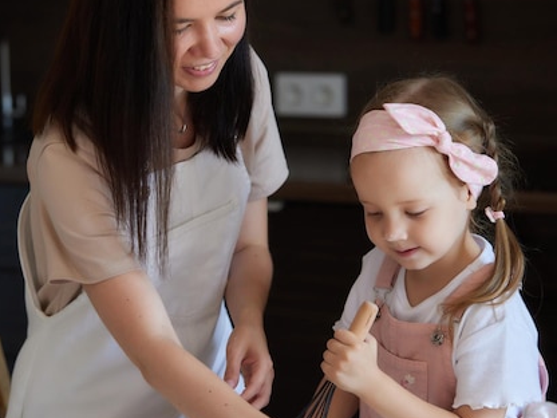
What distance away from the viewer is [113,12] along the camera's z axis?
4.56 ft

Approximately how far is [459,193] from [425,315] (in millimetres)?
146

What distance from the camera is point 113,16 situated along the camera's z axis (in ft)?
4.56

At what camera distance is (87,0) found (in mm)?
1413

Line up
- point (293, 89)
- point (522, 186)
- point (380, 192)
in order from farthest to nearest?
point (293, 89)
point (522, 186)
point (380, 192)

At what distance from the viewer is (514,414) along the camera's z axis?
1.41 metres

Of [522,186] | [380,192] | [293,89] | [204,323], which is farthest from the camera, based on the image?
[293,89]

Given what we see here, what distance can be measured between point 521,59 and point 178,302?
1504 mm

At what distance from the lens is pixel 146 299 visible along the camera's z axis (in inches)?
55.8

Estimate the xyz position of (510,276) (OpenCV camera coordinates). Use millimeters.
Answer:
(254, 74, 1413)

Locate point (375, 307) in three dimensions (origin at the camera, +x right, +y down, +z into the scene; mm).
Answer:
(93, 94, 1234)

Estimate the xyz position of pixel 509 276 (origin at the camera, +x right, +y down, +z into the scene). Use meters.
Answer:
(0.25, 0.07, 1.41)

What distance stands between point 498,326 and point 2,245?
1.76 meters

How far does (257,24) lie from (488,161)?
176cm

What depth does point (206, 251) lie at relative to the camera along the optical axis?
166cm

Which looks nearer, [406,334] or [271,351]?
[406,334]

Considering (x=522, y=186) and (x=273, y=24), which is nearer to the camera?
(x=522, y=186)

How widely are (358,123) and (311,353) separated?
1.31 meters

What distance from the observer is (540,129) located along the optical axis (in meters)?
2.93

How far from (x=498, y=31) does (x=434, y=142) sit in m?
1.61

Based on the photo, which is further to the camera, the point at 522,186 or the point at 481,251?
the point at 522,186

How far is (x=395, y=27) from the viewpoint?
118 inches

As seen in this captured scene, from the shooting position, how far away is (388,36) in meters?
3.01
